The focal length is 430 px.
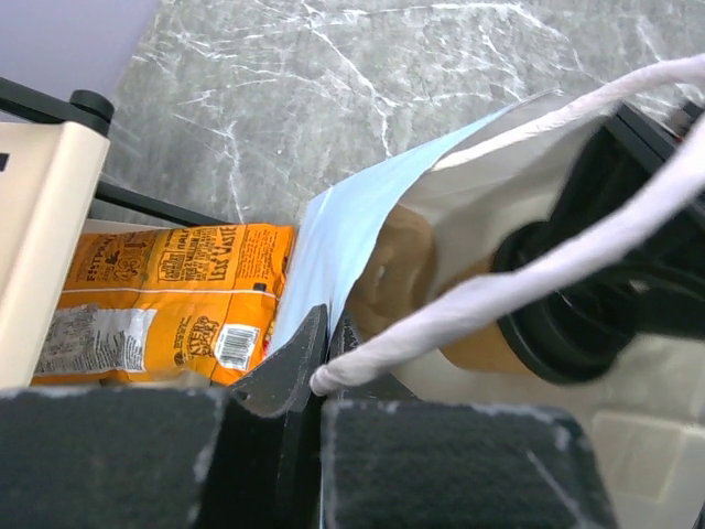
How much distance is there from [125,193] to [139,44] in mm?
315

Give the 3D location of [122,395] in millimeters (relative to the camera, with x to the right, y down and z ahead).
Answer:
(-18, 10, 34)

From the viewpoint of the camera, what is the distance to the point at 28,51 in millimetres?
477

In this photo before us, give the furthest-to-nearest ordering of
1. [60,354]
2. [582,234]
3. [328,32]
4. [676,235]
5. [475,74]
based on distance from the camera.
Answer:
[328,32] > [475,74] > [60,354] > [582,234] > [676,235]

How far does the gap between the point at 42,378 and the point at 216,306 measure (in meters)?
0.20

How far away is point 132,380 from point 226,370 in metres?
0.10

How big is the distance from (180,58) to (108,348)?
1.309ft

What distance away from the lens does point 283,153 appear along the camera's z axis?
0.50 m

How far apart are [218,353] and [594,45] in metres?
0.50

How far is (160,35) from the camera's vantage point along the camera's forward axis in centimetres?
59.6

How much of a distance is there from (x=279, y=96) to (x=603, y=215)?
0.45 meters

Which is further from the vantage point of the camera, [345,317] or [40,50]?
[40,50]

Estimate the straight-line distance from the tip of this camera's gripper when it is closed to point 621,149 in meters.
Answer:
0.12

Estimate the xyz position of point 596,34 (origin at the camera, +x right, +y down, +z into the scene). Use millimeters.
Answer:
(266, -252, 462)

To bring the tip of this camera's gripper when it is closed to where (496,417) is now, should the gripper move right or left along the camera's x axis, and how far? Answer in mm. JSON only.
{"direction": "right", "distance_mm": 17}

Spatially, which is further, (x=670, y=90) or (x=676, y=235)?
(x=670, y=90)

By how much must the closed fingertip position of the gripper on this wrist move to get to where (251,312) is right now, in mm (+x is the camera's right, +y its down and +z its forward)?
(-84, 23, 241)

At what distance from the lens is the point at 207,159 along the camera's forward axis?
1.715ft

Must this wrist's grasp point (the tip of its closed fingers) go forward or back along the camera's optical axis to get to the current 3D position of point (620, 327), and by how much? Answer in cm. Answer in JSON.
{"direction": "forward", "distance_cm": 5.6}

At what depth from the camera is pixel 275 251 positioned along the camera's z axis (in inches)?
16.59

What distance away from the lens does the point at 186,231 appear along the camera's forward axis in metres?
0.45

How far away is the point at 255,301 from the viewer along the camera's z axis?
1.293 feet

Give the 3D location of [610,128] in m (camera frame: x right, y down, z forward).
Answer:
(0.097, -0.052, 0.159)

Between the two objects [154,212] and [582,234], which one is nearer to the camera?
[582,234]

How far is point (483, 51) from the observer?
1.591 feet

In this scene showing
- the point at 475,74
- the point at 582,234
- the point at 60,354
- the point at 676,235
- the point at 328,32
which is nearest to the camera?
the point at 676,235

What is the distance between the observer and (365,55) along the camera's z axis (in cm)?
51.6
